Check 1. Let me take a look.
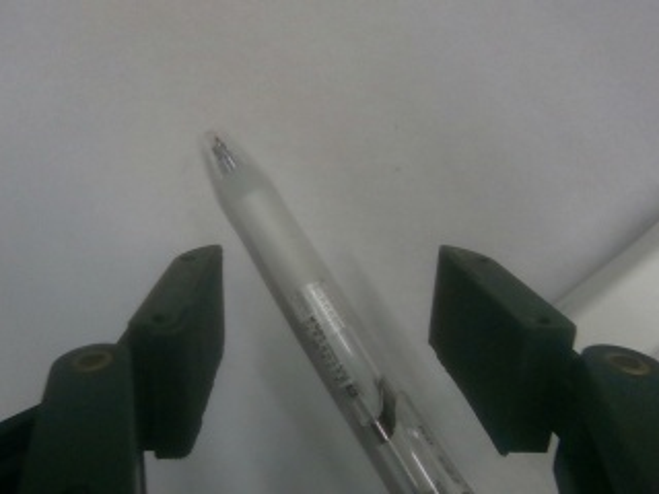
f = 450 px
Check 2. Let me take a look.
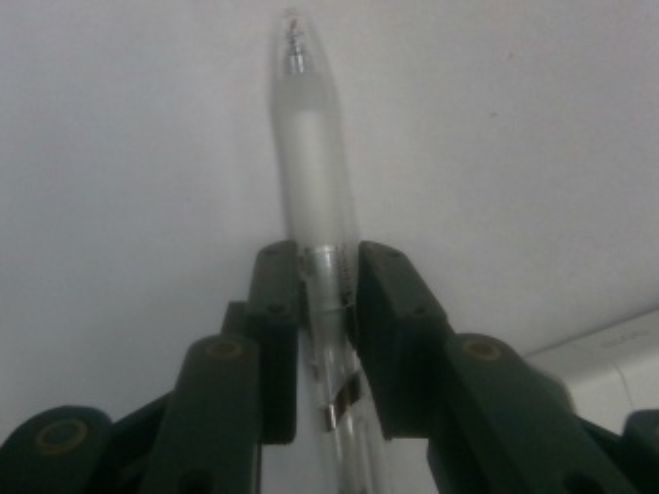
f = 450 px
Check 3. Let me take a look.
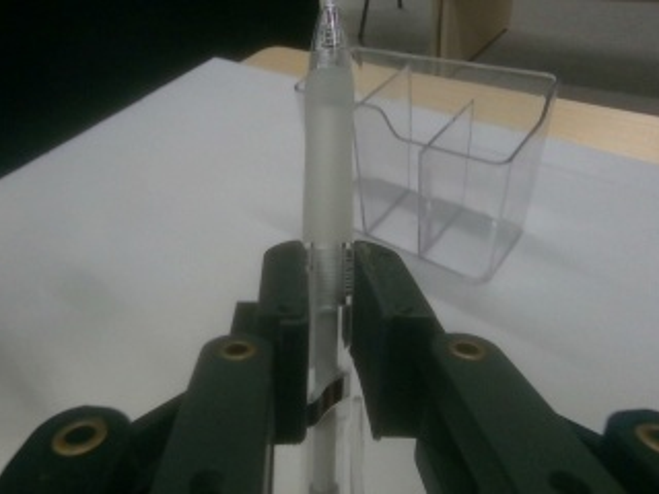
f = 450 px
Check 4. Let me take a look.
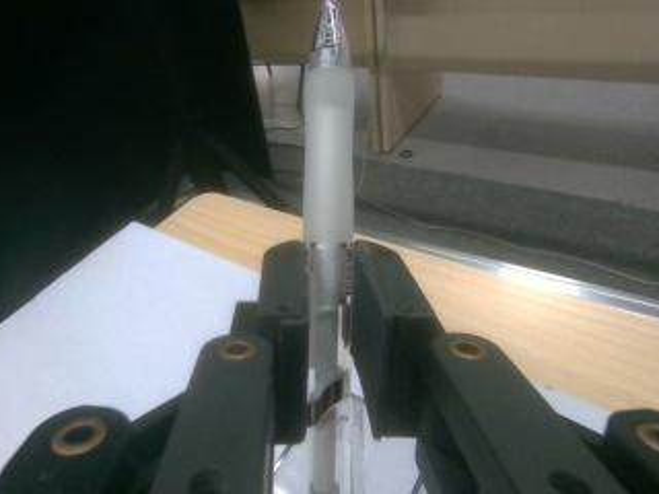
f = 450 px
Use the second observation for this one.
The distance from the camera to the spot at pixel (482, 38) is 11.3 centimetres.
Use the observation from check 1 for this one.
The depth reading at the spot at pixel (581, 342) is 11.5 centimetres.
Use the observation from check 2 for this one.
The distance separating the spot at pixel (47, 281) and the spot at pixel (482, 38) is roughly 12.2 centimetres.
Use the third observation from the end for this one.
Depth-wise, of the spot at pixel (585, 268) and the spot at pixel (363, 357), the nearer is the spot at pixel (363, 357).
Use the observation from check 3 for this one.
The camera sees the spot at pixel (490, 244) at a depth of 24.7 centimetres.
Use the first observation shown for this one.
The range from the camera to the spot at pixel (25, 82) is 13.1 centimetres.
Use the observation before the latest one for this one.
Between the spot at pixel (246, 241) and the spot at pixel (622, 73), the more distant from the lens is the spot at pixel (622, 73).
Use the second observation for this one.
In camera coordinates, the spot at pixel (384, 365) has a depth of 7.8 centimetres.
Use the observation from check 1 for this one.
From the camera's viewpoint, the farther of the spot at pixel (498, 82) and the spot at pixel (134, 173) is the spot at pixel (498, 82).
